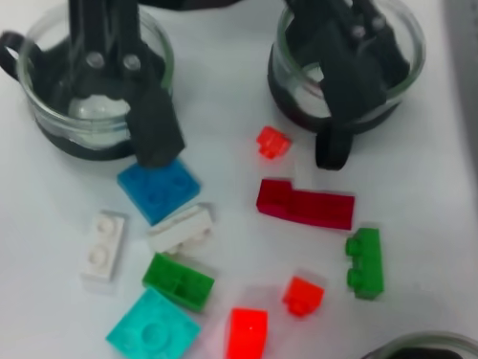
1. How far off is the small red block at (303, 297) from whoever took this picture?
0.273 metres
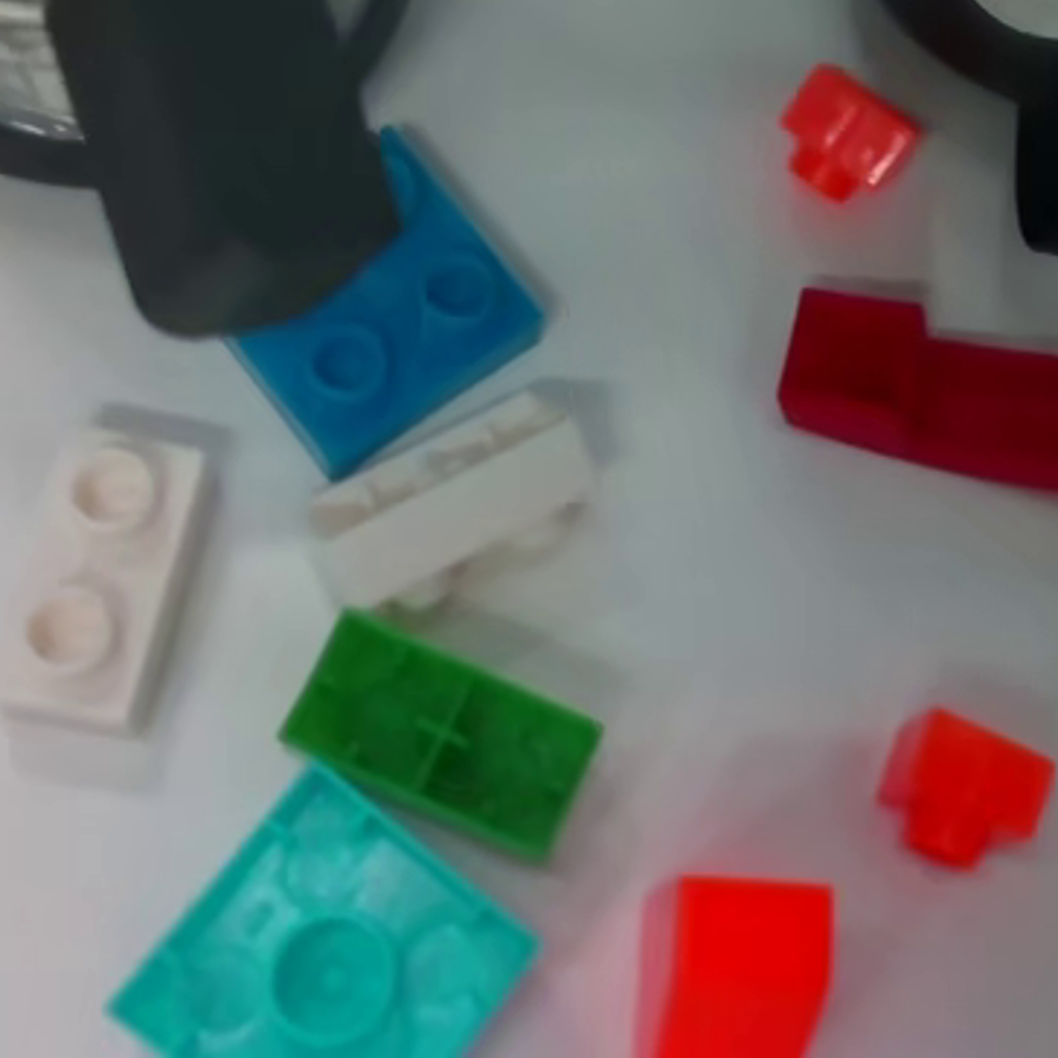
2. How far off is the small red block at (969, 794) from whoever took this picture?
0.200 metres
